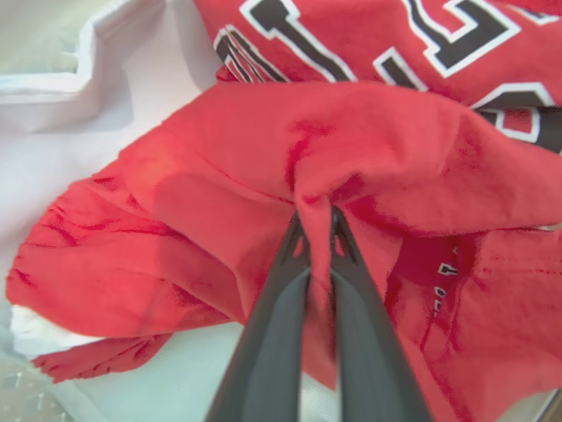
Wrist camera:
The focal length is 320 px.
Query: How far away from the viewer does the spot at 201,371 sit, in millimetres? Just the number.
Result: 174
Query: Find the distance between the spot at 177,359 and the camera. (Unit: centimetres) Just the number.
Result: 17.4
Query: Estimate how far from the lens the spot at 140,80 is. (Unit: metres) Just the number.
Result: 0.182
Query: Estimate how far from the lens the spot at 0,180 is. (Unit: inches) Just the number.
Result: 5.9
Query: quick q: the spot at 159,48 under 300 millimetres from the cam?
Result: yes
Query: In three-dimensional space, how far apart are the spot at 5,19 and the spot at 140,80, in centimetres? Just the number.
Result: 6.4
